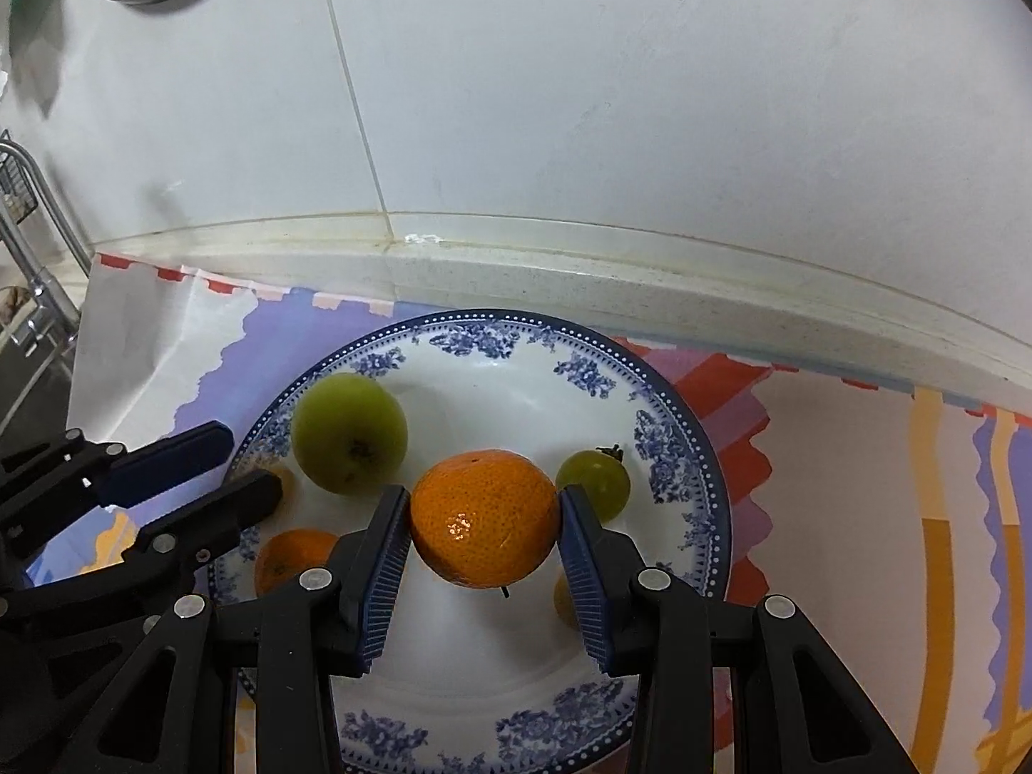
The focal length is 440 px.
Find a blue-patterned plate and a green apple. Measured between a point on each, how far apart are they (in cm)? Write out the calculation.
Blue-patterned plate: at (685, 458), depth ≈ 16.1 cm
Green apple: at (349, 433), depth ≈ 15.9 cm
Difference across the image ≈ 13.2 cm
Depth difference = 16.1 − 15.9 = 0.2 cm
Total distance = √(difference across the image² + depth difference²) = √(13.2² + 0.2²) = 13.2 cm
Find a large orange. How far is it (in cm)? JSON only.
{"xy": [485, 526], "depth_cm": 9.8}
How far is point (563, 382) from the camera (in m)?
0.20
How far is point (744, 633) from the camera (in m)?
0.06
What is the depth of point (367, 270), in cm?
24.7
